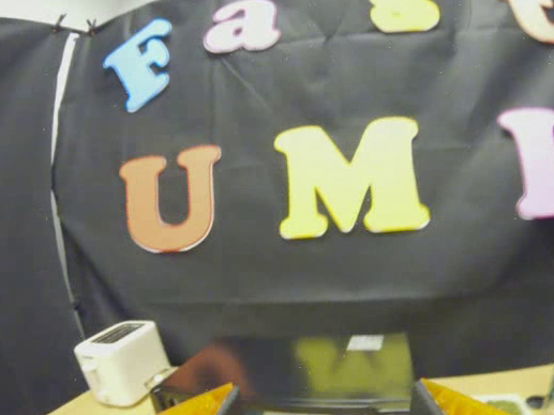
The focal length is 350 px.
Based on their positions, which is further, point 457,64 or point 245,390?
point 457,64

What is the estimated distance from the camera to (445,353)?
687 millimetres

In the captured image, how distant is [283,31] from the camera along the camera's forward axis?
88.4 cm

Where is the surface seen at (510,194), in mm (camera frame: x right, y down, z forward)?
(544, -55, 678)

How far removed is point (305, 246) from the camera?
2.702ft

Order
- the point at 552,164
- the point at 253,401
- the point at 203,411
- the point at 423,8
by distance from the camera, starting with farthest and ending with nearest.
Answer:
the point at 423,8, the point at 552,164, the point at 253,401, the point at 203,411

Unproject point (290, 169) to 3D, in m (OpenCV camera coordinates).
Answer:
(0.034, -0.108, 0.855)

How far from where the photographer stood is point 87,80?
3.461 ft

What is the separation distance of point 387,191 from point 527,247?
0.380 metres

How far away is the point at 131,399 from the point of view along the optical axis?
60.3 centimetres

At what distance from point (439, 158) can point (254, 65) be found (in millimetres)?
575

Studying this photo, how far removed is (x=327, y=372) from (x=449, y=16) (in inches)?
40.46

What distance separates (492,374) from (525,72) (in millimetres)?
878

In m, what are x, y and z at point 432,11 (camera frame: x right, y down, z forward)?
(0.409, -0.657, 0.759)

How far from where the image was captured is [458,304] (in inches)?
27.29

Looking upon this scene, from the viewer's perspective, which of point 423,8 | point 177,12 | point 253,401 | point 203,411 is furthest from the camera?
point 177,12

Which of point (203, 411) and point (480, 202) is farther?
point (480, 202)

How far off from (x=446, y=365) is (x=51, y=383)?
1.128 metres

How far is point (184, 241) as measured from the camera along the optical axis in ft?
3.004

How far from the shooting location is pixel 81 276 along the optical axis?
1.025 m

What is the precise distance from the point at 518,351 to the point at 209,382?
2.433ft

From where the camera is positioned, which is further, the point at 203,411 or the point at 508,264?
the point at 508,264

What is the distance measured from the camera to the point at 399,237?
75.7 centimetres
